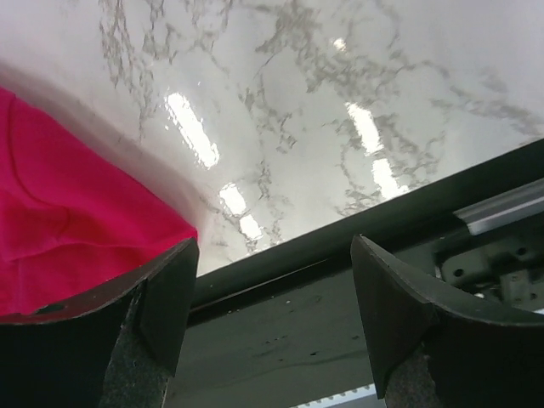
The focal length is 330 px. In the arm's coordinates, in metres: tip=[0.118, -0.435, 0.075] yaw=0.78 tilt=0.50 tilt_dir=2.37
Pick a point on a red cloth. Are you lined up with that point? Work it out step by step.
Red cloth: at (80, 223)
Going straight down, the gripper lands at: (275, 196)
Error right in the picture ≈ -0.109 m
Error up in the picture ≈ -0.005 m
Picture right, in the arm's axes = (cos(yaw), sin(yaw)) = (cos(0.78), sin(0.78)) = (0.711, 0.703)
Picture up, in the arm's axes = (-sin(yaw), cos(yaw)) = (-0.703, 0.711)
Move = error right × picture right + error up × picture up = -0.109 × (0.711, 0.703) + (-0.005) × (-0.703, 0.711) = (-0.074, -0.080) m
Goal = tip + move = (0.118, -0.435) + (-0.074, -0.080) = (0.044, -0.515) m
Distance to move = √((-0.074)² + (-0.080)²) = 0.109 m
Lined up (within 0.02 m)? 0.109 ≥ 0.02, so no
